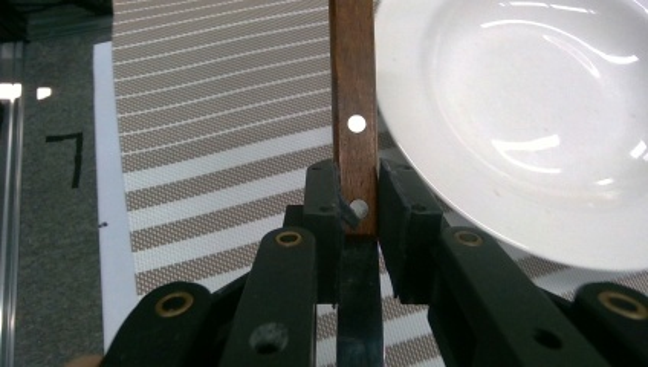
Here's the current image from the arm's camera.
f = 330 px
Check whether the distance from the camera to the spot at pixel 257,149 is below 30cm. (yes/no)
yes
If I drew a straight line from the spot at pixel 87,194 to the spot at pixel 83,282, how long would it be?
I'd say 22.2cm.
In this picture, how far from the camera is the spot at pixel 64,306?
I'd estimate 78.2cm.
